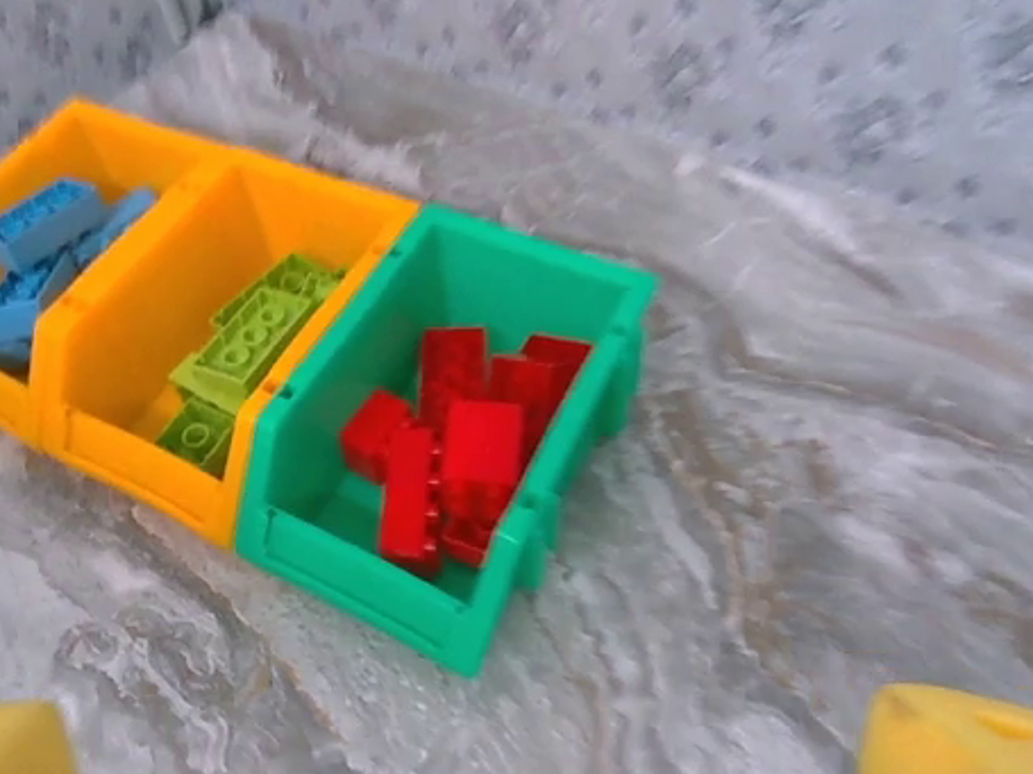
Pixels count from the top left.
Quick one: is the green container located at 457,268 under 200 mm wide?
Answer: yes
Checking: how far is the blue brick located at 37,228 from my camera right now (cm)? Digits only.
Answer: 47.5
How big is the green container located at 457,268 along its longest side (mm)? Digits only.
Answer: 183
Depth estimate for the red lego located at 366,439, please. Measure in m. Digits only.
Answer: 0.408
